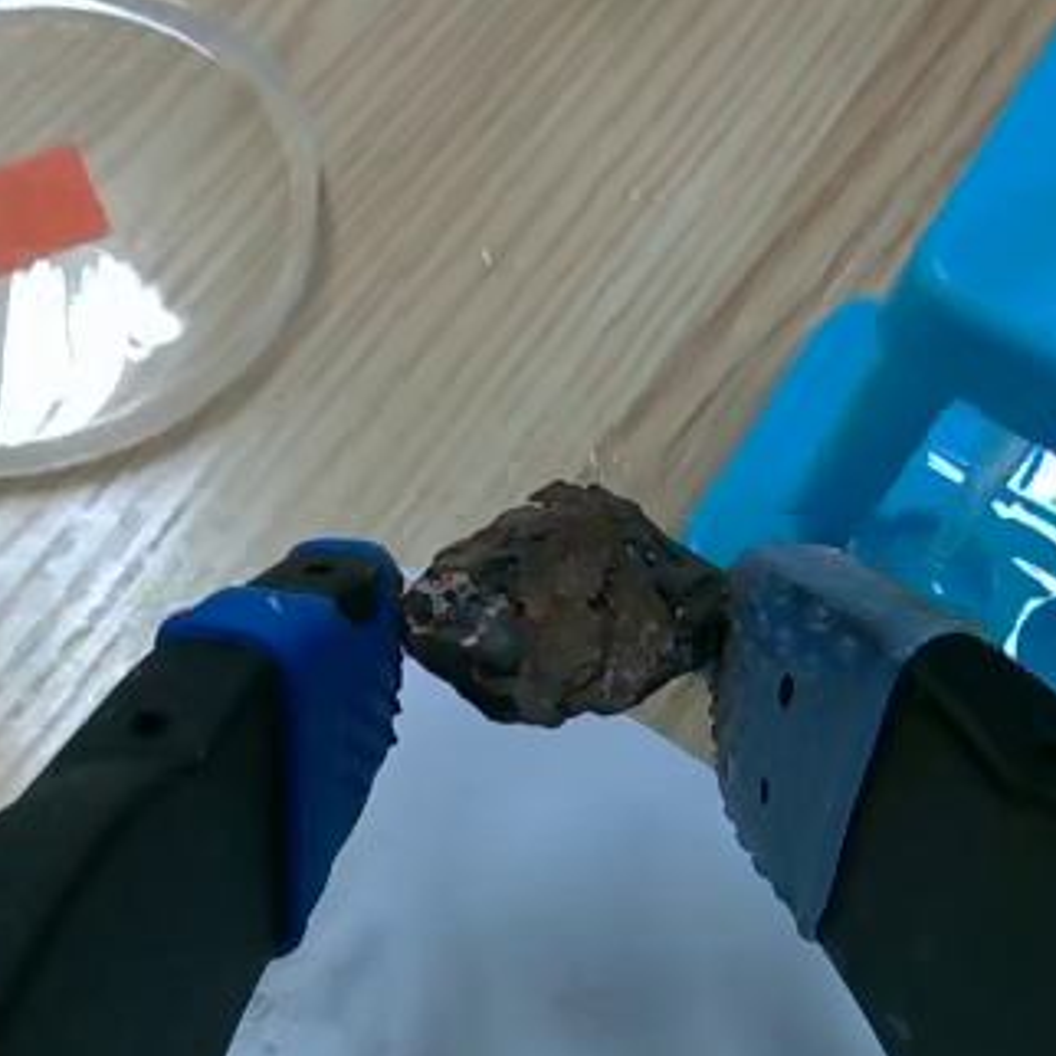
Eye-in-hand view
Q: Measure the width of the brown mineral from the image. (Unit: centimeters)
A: 3 cm
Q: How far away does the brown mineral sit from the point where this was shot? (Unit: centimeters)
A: 12 cm
